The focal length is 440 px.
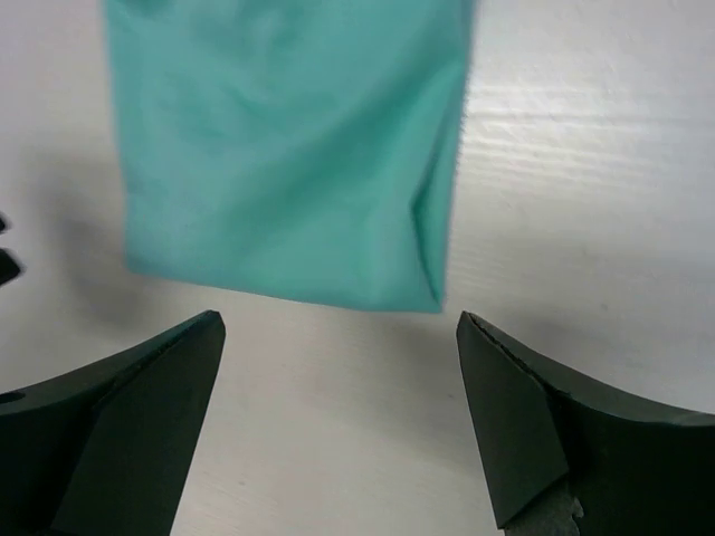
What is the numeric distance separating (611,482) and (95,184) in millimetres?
351

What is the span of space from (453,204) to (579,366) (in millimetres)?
100

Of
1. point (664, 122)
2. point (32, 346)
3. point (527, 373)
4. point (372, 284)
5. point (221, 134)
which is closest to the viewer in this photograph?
point (527, 373)

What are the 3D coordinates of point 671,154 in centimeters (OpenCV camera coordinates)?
(13.2, -5.1, 18.2)

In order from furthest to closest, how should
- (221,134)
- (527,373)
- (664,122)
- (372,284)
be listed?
(221,134) → (372,284) → (664,122) → (527,373)

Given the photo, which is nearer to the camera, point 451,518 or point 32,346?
point 451,518

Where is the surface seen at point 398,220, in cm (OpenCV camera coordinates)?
(2.1, -2.9, 23.1)

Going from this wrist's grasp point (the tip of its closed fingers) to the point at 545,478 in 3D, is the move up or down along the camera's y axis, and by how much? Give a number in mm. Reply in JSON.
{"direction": "down", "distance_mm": 22}

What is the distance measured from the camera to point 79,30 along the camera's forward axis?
11.54 inches

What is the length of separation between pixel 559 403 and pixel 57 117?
14.79 inches

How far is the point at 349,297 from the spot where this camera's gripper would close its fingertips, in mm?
99

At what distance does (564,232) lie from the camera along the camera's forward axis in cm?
20.3

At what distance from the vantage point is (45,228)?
0.34m

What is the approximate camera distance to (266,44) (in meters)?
0.24

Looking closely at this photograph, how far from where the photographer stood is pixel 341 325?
0.841ft

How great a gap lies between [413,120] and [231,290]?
0.15 m

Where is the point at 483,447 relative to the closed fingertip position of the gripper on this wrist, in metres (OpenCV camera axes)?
(0.042, 0.032, -0.027)

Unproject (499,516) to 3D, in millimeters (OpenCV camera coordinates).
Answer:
(35, 60, 108)

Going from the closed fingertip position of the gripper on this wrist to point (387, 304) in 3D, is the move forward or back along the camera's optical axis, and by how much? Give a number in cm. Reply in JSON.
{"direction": "forward", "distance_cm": 9.1}

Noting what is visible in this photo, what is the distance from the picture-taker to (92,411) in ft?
0.25

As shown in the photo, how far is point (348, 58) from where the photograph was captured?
22.7 cm

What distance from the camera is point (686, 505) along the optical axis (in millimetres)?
52

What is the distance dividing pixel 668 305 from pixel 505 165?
9.5cm

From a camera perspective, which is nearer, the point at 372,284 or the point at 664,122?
the point at 664,122

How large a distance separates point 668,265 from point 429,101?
0.13 meters

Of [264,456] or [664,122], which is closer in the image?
[664,122]

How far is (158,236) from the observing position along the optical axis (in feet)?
0.98
